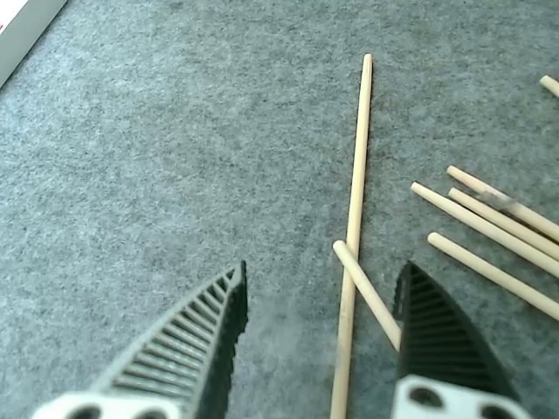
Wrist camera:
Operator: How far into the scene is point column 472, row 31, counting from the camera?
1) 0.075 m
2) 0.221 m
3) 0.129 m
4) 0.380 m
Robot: 2) 0.221 m
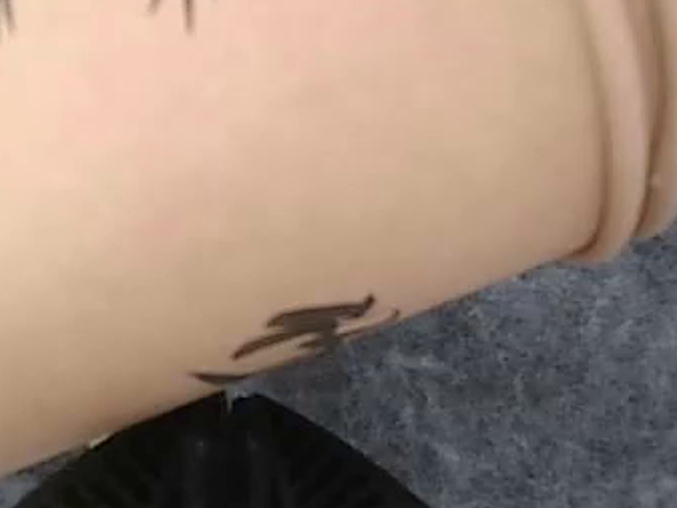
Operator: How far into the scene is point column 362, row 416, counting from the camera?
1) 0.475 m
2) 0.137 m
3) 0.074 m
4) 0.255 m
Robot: 2) 0.137 m
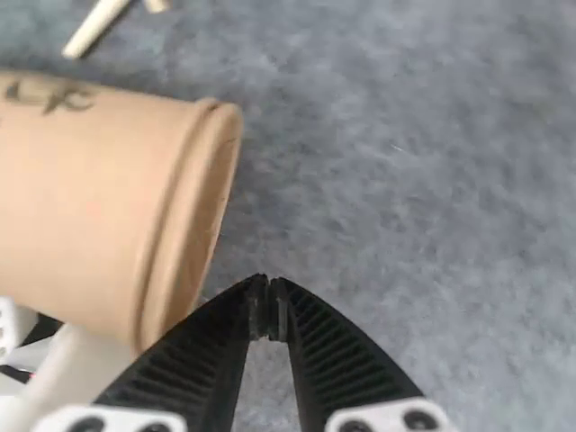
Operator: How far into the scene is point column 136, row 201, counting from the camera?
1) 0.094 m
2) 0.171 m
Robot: 1) 0.094 m
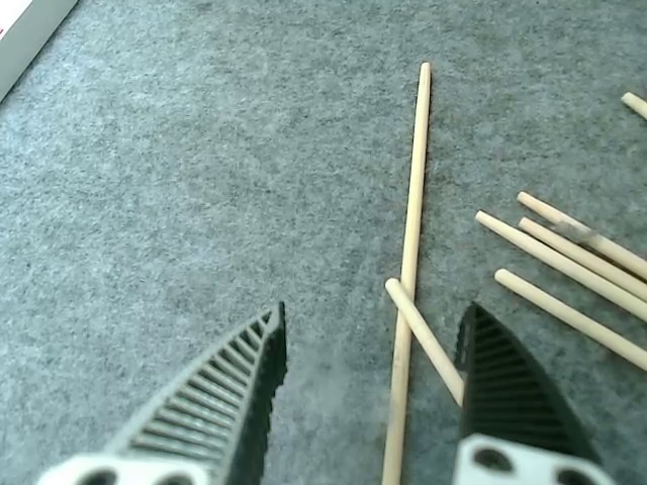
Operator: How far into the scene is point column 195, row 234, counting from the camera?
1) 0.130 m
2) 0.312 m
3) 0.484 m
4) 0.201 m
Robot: 4) 0.201 m
